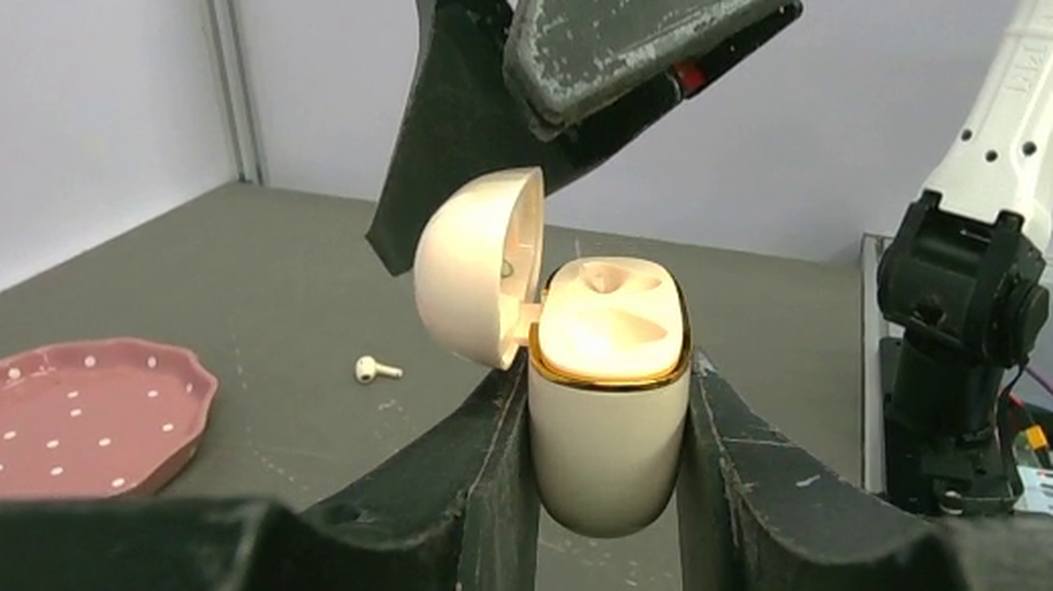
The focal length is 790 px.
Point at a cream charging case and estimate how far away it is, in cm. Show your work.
Position in the image: (604, 332)
Edges: (470, 182), (671, 486)
Apparent size = sqrt((671 - 470)**2 + (486 - 182)**2) = 364 px
Physical size ~ 5.3 cm
Depth = focal length * physical size / apparent size = 790 * 5.3 / 364 = 11.5 cm
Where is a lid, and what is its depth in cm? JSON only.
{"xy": [478, 258], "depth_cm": 10.1}
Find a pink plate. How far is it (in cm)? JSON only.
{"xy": [82, 419], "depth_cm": 49.6}
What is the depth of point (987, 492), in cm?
45.3
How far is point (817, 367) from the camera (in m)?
0.591
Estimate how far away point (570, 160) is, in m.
0.232
